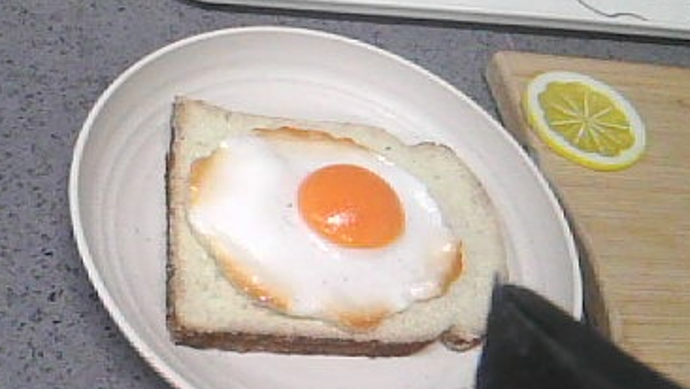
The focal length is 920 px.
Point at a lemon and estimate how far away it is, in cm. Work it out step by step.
Location: (579, 114)
Edges: (527, 91), (643, 149)
Size in pixels = √((643 - 527)² + (149 - 91)²) = 130 px
True size ≈ 5.9 cm
Depth = focal length × true size / size in pixels = 920 × 5.9 / 130 = 41.8 cm
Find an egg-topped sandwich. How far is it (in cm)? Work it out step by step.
Location: (323, 236)
Edges: (168, 220), (504, 252)
Size in pixels = √((504 - 168)² + (252 - 220)²) = 338 px
True size ≈ 13.4 cm
Depth = focal length × true size / size in pixels = 920 × 13.4 / 338 = 36.5 cm
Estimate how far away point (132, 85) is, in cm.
37.5
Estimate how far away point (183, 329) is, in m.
0.312
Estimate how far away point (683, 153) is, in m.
0.441
